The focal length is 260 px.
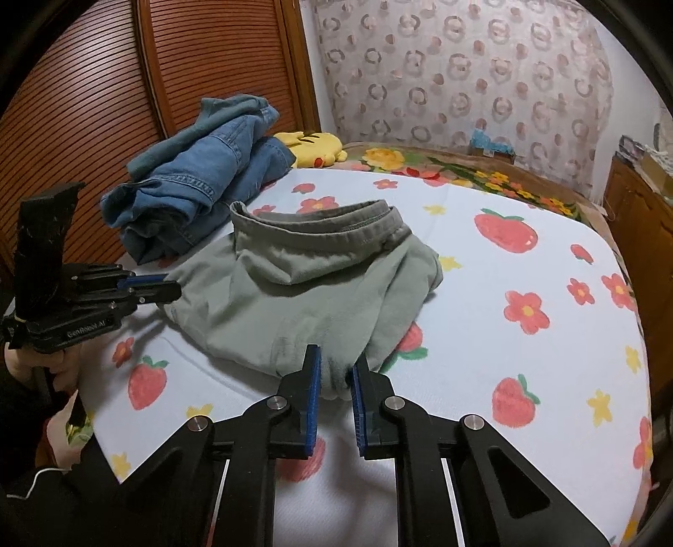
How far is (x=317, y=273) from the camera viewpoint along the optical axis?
6.99 inches

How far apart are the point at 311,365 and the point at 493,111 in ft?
6.369

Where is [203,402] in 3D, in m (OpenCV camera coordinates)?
(-0.089, 0.076, 0.149)

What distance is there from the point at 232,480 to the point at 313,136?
1241 millimetres

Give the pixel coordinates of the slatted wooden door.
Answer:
(126, 84)

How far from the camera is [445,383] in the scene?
5.28 inches

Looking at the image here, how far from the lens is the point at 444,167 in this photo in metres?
1.024

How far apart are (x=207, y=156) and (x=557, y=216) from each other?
0.415m

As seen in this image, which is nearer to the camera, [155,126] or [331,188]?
[331,188]

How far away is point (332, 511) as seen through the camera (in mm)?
94

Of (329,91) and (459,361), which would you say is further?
(329,91)

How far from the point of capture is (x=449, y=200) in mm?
270

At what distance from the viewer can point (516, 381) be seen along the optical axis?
12.4 centimetres

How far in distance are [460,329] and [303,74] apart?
137.9cm

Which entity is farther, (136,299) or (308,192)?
(308,192)

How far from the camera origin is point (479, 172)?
97.4 centimetres

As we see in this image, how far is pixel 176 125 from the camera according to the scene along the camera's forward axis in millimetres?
614

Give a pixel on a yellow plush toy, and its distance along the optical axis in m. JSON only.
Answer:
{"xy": [313, 147], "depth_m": 0.986}

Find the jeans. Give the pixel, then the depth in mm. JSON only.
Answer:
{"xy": [198, 185], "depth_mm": 229}

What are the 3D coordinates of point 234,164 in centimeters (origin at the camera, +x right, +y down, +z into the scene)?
(-12.0, -14.4, 26.8)
